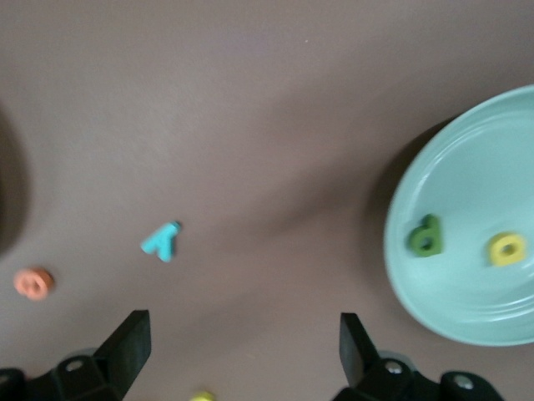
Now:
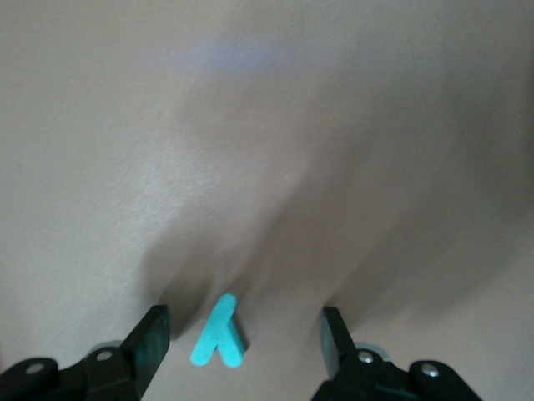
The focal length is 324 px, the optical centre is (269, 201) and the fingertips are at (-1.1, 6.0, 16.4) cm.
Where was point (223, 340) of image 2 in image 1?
[163, 246]
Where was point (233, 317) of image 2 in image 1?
[172, 239]
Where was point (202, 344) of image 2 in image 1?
[151, 242]
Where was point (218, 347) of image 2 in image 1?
[159, 248]
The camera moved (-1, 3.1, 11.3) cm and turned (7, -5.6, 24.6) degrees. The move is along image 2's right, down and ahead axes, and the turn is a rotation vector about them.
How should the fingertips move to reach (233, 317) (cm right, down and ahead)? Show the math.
Same point in image 1: (172, 239)
Lens distortion: small, but the parallax is too slight for a reliable depth
Depth ≈ 15.1 cm
Right of the camera = (x - centre x) · depth / focal length = (233 - 269) · 15.1 / 324 = -1.7 cm
Down from the camera = (y - centre y) · depth / focal length = (317 - 201) · 15.1 / 324 = 5.4 cm
Offset = (right, down, depth) - fingertips = (-1.7, 5.4, 15.1) - (-1.1, 6.0, 16.4) = (-0.6, -0.6, -1.3) cm
Would closing now pinch that exact spot? yes
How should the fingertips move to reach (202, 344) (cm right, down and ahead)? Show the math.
Same point in image 1: (151, 242)
Lens distortion: small
Corrected for the turn = (151, 242) rotated by (-7, 5.6, -24.6) degrees = (218, 320)
Parallax in y = 320 - 344 = -24 px
Pixels from centre = 320 - 201 = 119 px
Depth = (focal length · move down - pixels from centre · move ahead) / parallax = (324 · 3.1 - 119 · 11.3) / (-24) = (1004.4 - 1344.7) / (-24) = -340.3 / (-24) = 14.2 cm
Right of the camera = (x - centre x) · depth / focal length = (202 - 269) · 14.2 / 324 = -2.9 cm
Down from the camera = (y - centre y) · depth / focal length = (344 - 201) · 14.2 / 324 = 6.3 cm
Offset = (right, down, depth) - fingertips = (-2.9, 6.3, 14.2) - (-1.1, 6.0, 16.4) = (-1.8, 0.3, -2.2) cm
Would closing now pinch that exact spot? yes
